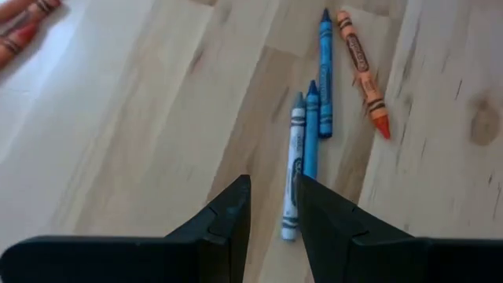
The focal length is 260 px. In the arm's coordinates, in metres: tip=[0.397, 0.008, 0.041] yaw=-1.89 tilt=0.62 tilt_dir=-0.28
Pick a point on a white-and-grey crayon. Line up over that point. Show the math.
White-and-grey crayon: at (297, 126)
Going straight down, the gripper lands at: (272, 195)
Offset right in the picture ≈ 0.017 m
Offset up in the picture ≈ 0.041 m
Picture right, in the arm's axes = (cos(yaw), sin(yaw)) = (cos(-1.89), sin(-1.89)) = (-0.314, -0.949)
Picture up, in the arm's axes = (-sin(yaw), cos(yaw)) = (0.949, -0.314)
Move = offset right × picture right + offset up × picture up = 0.017 × (-0.314, -0.949) + 0.041 × (0.949, -0.314) = (0.034, -0.029) m
Target = tip + move = (0.397, 0.008) + (0.034, -0.029) = (0.431, -0.021) m
Distance to move = √(0.034² + (-0.029)²) = 0.045 m
Lined up before the move (within 0.02 m)? 0.045 ≥ 0.02, so no
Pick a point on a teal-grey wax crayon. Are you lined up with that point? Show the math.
Teal-grey wax crayon: at (325, 26)
Going straight down, the gripper lands at: (272, 195)
Offset right in the picture ≈ 0.039 m
Offset up in the picture ≈ 0.112 m
Picture right, in the arm's axes = (cos(yaw), sin(yaw)) = (cos(-1.89), sin(-1.89)) = (-0.314, -0.949)
Picture up, in the arm's axes = (-sin(yaw), cos(yaw)) = (0.949, -0.314)
Move = offset right × picture right + offset up × picture up = 0.039 × (-0.314, -0.949) + 0.112 × (0.949, -0.314) = (0.094, -0.072) m
Target = tip + move = (0.397, 0.008) + (0.094, -0.072) = (0.491, -0.064) m
Distance to move = √(0.094² + (-0.072)²) = 0.118 m
Lined up (within 0.02 m)? 0.118 ≥ 0.02, so no
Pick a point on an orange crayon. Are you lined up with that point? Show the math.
Orange crayon: at (374, 99)
Going straight down, the gripper lands at: (272, 195)
Offset right in the picture ≈ 0.066 m
Offset up in the picture ≈ 0.059 m
Picture right, in the arm's axes = (cos(yaw), sin(yaw)) = (cos(-1.89), sin(-1.89)) = (-0.314, -0.949)
Picture up, in the arm's axes = (-sin(yaw), cos(yaw)) = (0.949, -0.314)
Move = offset right × picture right + offset up × picture up = 0.066 × (-0.314, -0.949) + 0.059 × (0.949, -0.314) = (0.035, -0.081) m
Target = tip + move = (0.397, 0.008) + (0.035, -0.081) = (0.432, -0.073) m
Distance to move = √(0.035² + (-0.081)²) = 0.088 m
Lined up (within 0.02 m)? 0.088 ≥ 0.02, so no
